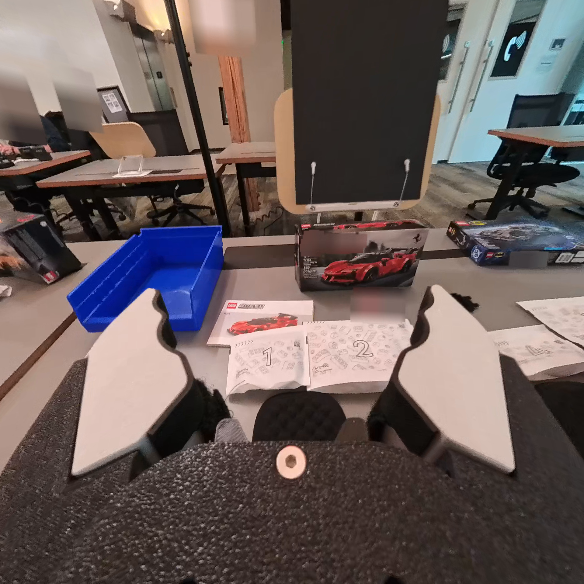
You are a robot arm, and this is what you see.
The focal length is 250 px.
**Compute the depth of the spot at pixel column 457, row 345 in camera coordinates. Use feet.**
Looks like 0.3 ft.

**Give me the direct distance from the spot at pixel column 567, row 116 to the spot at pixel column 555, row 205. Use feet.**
Approximately 8.6 ft.

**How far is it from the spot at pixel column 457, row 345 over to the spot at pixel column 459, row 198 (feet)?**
They're about 12.4 ft apart.

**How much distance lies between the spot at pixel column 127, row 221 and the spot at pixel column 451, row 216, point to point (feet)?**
About 11.9 ft.

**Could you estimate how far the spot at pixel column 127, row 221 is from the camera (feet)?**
Roughly 9.3 ft.

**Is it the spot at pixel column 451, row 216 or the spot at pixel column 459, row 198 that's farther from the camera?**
I think the spot at pixel column 459, row 198.

